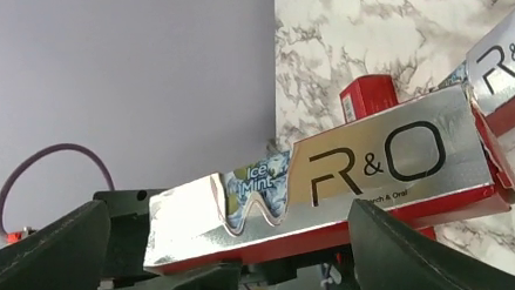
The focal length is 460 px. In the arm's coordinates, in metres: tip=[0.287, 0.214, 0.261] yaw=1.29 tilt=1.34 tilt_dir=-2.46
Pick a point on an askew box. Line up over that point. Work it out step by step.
Askew box: at (424, 157)
Spot straight below the gripper: (462, 179)
Gap right in the picture ~ -0.016 m
Gap up in the picture ~ 0.004 m
Picture right, in the arm's axes = (cos(yaw), sin(yaw)) = (cos(1.29), sin(1.29)) = (0.277, 0.961)
Picture up, in the arm's axes = (-sin(yaw), cos(yaw)) = (-0.961, 0.277)
Move = gap right * picture right + gap up * picture up = -0.016 * (0.277, 0.961) + 0.004 * (-0.961, 0.277) = (-0.008, -0.014) m
Goal = tip + move = (0.287, 0.214) + (-0.008, -0.014) = (0.279, 0.200) m
Length of the move = sqrt((-0.008)**2 + (-0.014)**2) = 0.016 m
Already lined up (within 0.02 m)? 0.016 < 0.02, so yes
